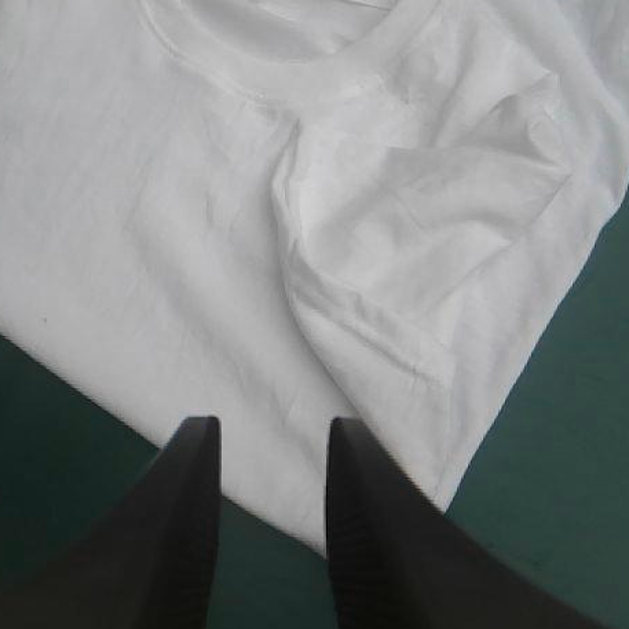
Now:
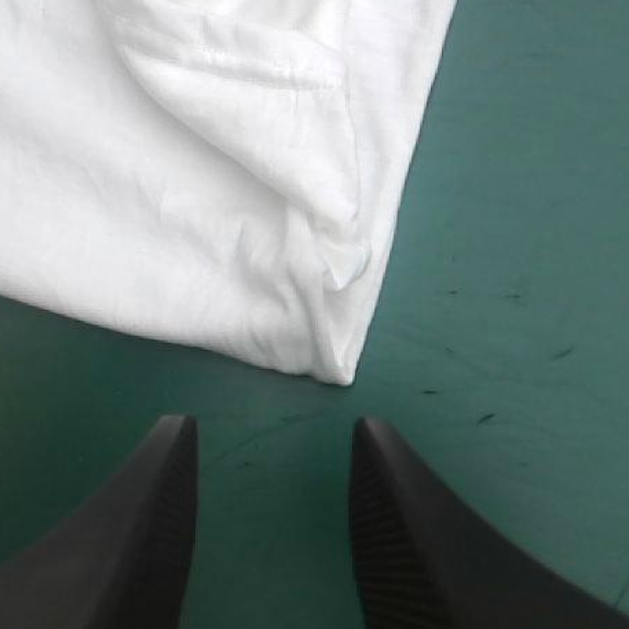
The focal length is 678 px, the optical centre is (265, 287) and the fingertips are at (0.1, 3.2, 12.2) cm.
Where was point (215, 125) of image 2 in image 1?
[346, 380]
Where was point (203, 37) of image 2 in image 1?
[353, 307]
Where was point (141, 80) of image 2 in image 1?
[297, 319]
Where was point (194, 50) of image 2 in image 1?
[344, 313]
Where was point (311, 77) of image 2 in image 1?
[429, 374]
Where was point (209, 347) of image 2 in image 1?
[301, 542]
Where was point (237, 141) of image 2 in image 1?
[361, 400]
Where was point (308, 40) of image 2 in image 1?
[433, 341]
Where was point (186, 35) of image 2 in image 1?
[341, 302]
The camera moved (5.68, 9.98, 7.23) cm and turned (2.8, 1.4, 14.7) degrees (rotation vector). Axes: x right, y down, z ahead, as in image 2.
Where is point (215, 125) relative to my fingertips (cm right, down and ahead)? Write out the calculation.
Same point in image 1: (346, 380)
Lens distortion: small
Without the rotation = (346, 380) rotated by (-2.8, -1.4, -14.7) degrees = (355, 392)
Shift in y = 392 − 125 = 267 px
Pixels from centre = 392 − 287 = 105 px
Depth = (focal length × move down − pixels from centre × move ahead) / shift = (678 × 9.98 − 105 × 7.23) / 267 = (6766.44 − 759.15) / 267 = 6007.29 / 267 = 22.5 cm
Right of the camera = (x − centre x) × depth / focal length = (215 − 265) × 22.5 / 678 = -1.7 cm
Down from the camera = (y − centre y) × depth / focal length = (125 − 287) × 22.5 / 678 = -5.4 cm
Offset = (right, down, depth) − fingertips = (-1.7, -5.4, 22.5) − (0.1, 3.2, 12.2) = (-1.8, -8.6, 10.3) cm
If I closed now, would that point be between the fingertips? no
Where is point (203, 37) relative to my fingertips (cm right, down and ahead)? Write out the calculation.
Same point in image 1: (353, 307)
Lens distortion: small
Without the rotation = (353, 307) rotated by (-2.8, -1.4, -14.7) degrees = (343, 319)
Shift in y = 319 − 37 = 282 px
Pixels from centre = 319 − 287 = 32 px
Depth = (focal length × move down − pixels from centre × move ahead) / shift = (678 × 9.98 − 32 × 7.23) / 282 = (6766.44 − 231.36) / 282 = 6535.08 / 282 = 23.2 cm
Right of the camera = (x − centre x) × depth / focal length = (203 − 265) × 23.2 / 678 = -2.1 cm
Down from the camera = (y − centre y) × depth / focal length = (37 − 287) × 23.2 / 678 = -8.6 cm
Offset = (right, down, depth) − fingertips = (-2.1, -8.6, 23.2) − (0.1, 3.2, 12.2) = (-2.2, -11.8, 11.0) cm
If I closed now, would that point be between the fingertips? no
